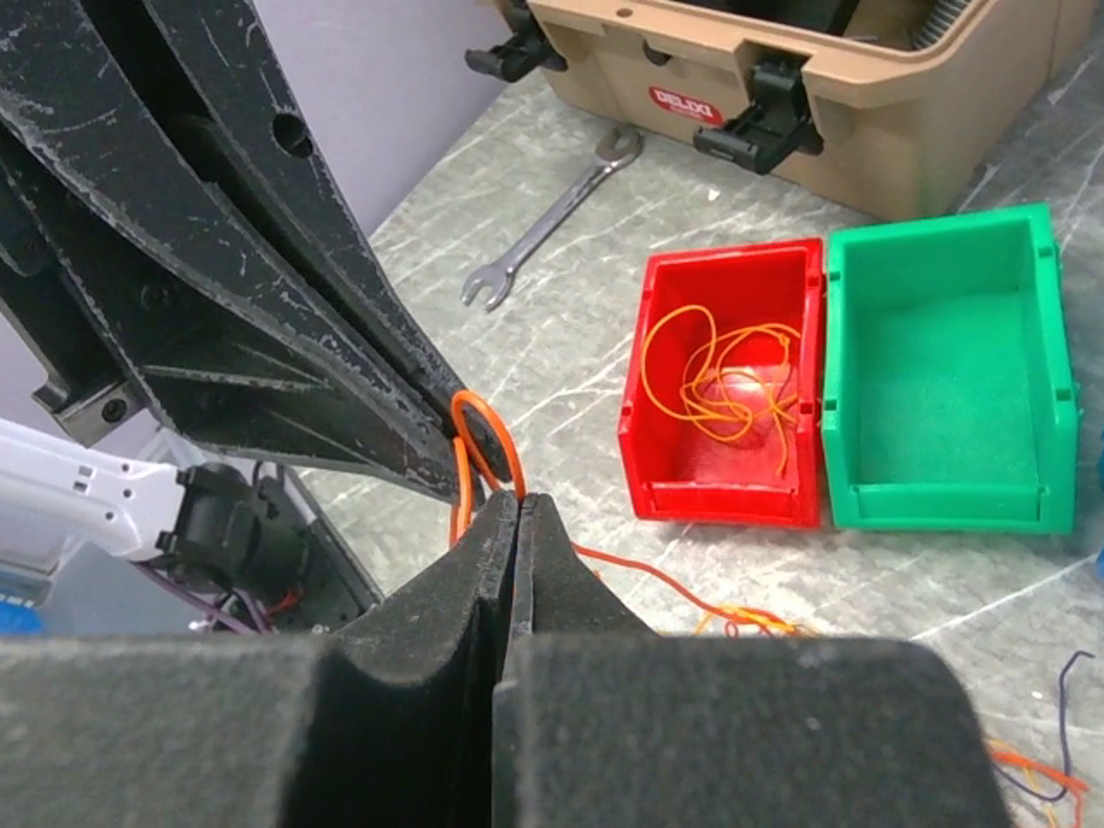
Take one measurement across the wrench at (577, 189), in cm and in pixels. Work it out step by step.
True size ~ 20.9 cm
Edge pixels: (483, 291), (634, 129)
Size in pixels = sqrt((634 - 483)**2 + (291 - 129)**2) = 221 px
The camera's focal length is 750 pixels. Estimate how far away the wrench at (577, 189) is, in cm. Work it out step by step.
Distance = focal length * true size / size in pixels = 750 * 20.9 / 221 = 70.9 cm
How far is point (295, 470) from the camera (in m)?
0.715
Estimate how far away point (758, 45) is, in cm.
45.0
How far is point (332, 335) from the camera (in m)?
0.141
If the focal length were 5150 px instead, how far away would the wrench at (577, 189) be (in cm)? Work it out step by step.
Distance = focal length * true size / size in pixels = 5150 * 20.9 / 221 = 487.0 cm
